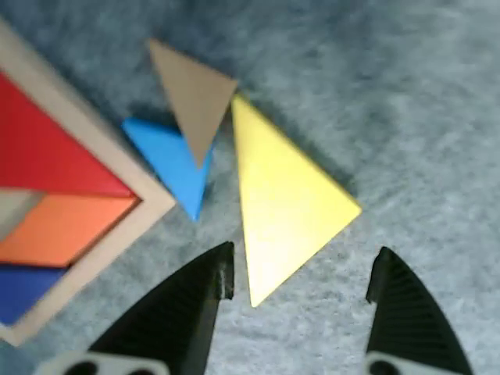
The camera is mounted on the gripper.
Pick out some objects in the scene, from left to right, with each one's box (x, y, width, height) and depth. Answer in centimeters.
1. red triangle block: [0, 73, 133, 124], 13.5 cm
2. blue triangle block: [0, 264, 66, 61], 16.0 cm
3. orange parallelogram block: [0, 195, 137, 72], 14.8 cm
4. wooden puzzle tray: [0, 19, 175, 326], 14.4 cm
5. blue triangle block: [122, 118, 90, 102], 13.5 cm
6. brown triangle block: [149, 39, 88, 127], 12.5 cm
7. yellow triangle block: [232, 95, 129, 212], 14.4 cm

